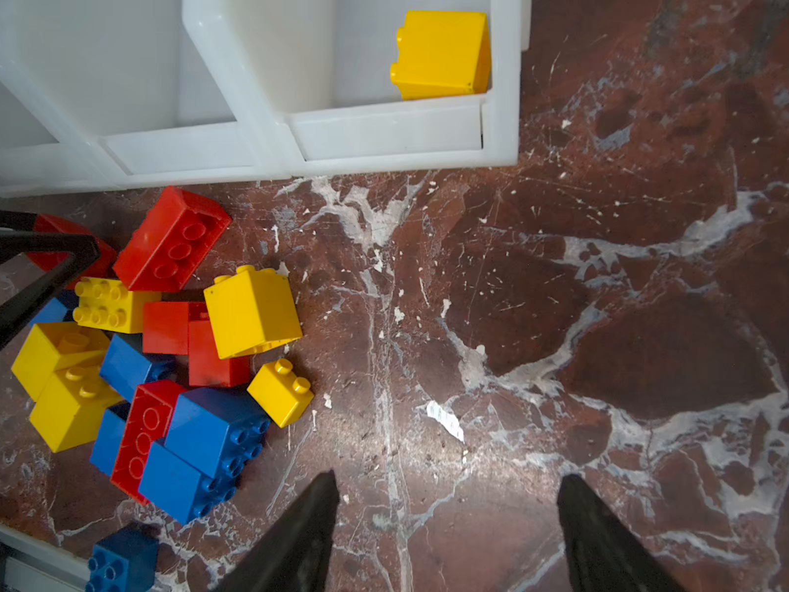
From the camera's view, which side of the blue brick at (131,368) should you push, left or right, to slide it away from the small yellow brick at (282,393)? right
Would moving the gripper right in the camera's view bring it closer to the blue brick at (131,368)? no
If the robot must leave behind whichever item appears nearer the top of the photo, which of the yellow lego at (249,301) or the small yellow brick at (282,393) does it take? the small yellow brick
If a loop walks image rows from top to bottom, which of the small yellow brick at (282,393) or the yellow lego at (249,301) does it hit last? the small yellow brick
